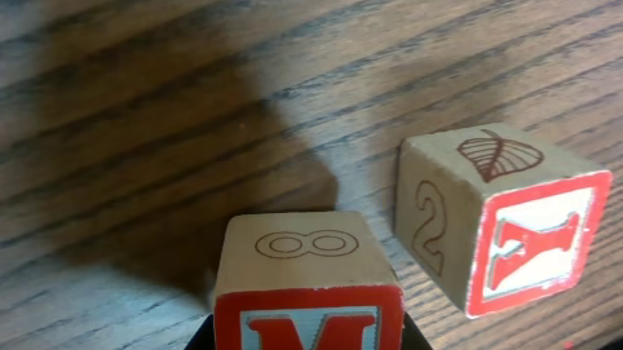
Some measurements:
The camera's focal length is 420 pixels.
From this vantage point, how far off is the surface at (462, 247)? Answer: ~8.3 cm
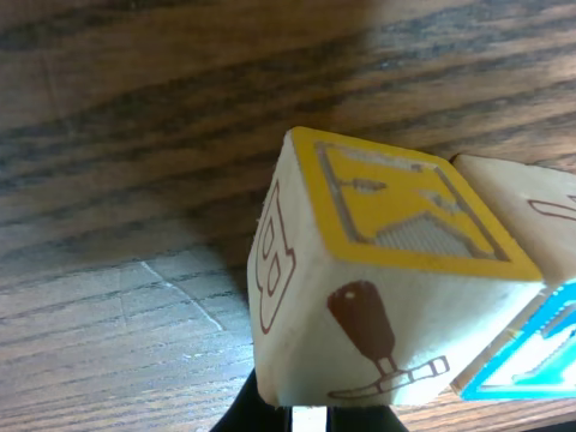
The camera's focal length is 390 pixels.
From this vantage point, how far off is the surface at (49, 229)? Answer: ~6.8 cm
